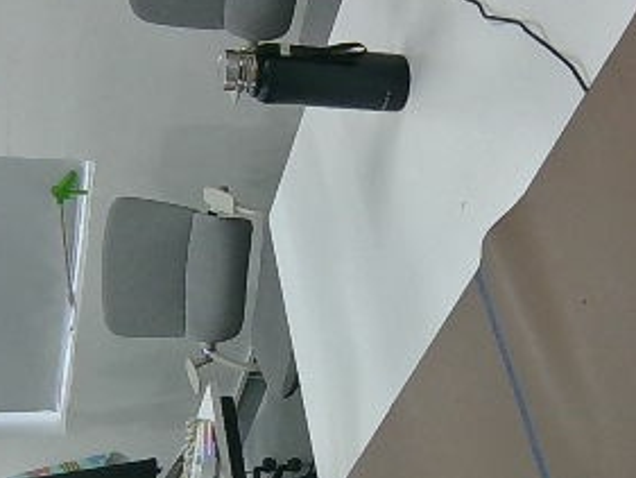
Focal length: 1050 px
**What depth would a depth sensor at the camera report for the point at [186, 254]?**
About 10.5 ft

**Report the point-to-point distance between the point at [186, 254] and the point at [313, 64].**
About 6.6 ft

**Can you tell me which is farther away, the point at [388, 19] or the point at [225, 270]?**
The point at [225, 270]

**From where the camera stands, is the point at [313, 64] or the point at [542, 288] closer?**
The point at [542, 288]

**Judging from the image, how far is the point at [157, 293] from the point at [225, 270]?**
About 0.7 ft

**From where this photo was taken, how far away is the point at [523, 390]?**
About 2.6 ft

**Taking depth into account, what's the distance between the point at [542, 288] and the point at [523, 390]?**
About 0.3 ft

